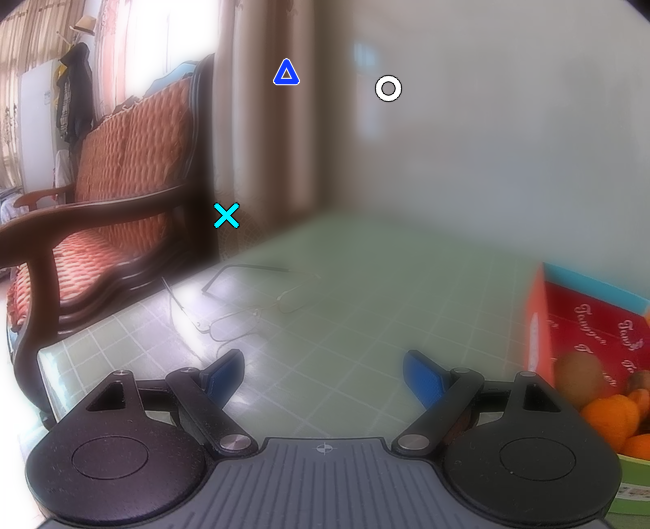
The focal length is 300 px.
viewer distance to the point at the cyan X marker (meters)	0.573
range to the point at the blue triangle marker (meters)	0.474
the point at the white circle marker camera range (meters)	0.458
